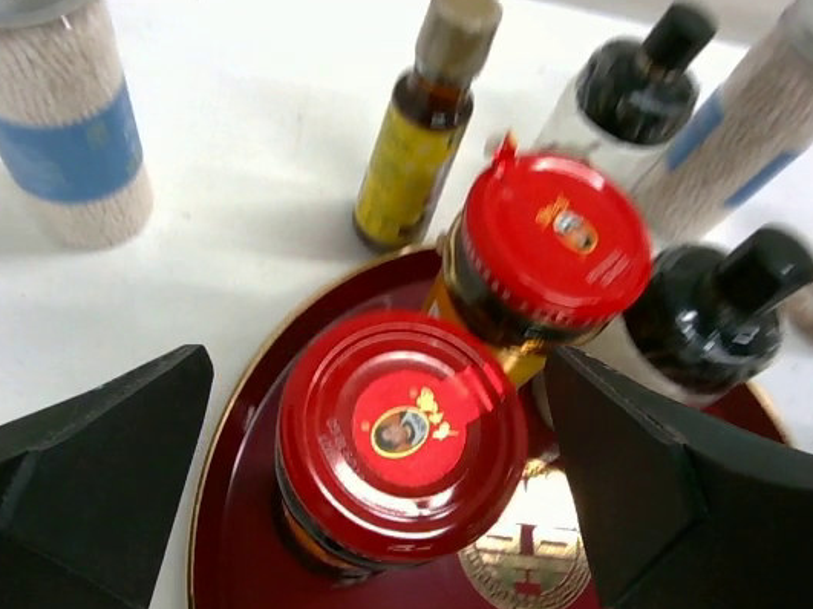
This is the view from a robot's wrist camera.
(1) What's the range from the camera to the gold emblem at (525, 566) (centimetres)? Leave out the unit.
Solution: 27.3
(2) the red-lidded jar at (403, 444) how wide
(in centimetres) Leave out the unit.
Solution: 6.5
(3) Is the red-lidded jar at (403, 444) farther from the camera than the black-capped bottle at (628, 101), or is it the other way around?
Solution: black-capped bottle
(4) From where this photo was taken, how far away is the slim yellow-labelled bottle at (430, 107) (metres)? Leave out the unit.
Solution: 0.252
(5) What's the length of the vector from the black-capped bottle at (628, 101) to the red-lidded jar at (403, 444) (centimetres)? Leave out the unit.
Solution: 21.7
